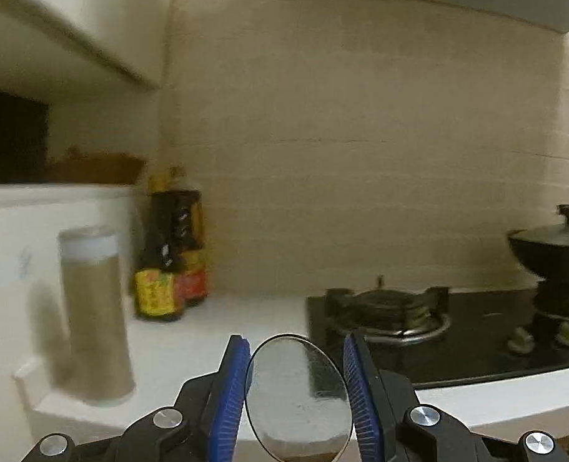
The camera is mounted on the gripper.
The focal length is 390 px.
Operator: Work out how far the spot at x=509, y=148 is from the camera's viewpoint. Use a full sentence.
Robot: Along the camera's viewing axis, the spot at x=509, y=148 is 879 millimetres out.
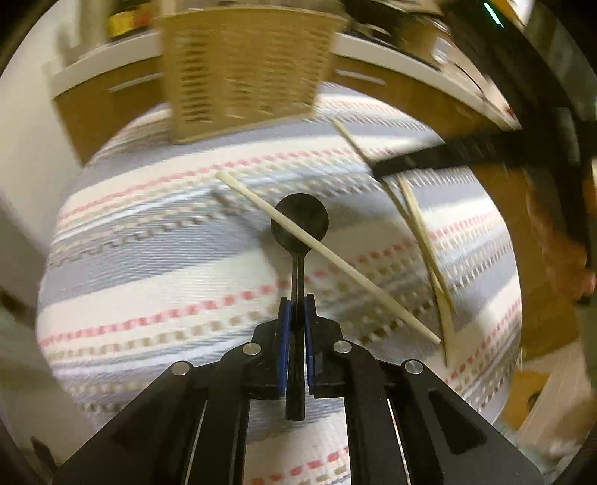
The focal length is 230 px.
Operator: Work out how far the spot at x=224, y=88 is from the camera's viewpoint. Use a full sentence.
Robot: Along the camera's viewing axis, the spot at x=224, y=88 is 181 millimetres out.
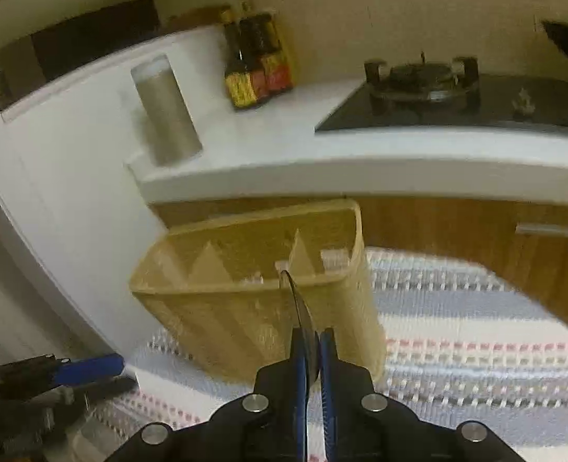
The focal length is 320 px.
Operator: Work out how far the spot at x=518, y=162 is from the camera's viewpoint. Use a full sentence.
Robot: Along the camera's viewing axis, the spot at x=518, y=162 is 273 millimetres out.
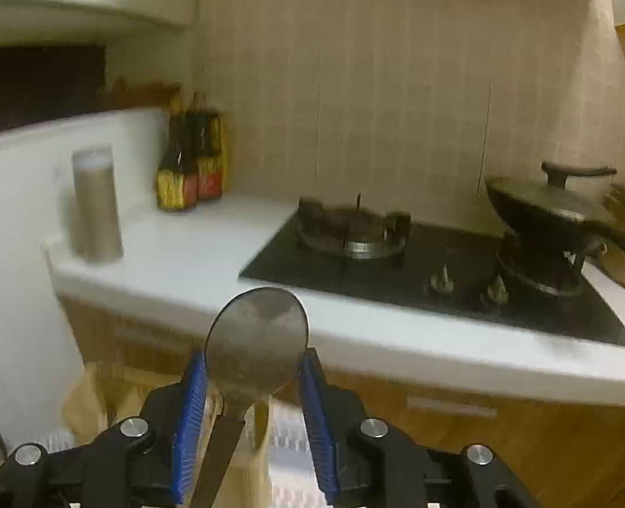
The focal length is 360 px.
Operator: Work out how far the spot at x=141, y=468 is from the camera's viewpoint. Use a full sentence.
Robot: Along the camera's viewing axis, the spot at x=141, y=468 is 61 millimetres out.
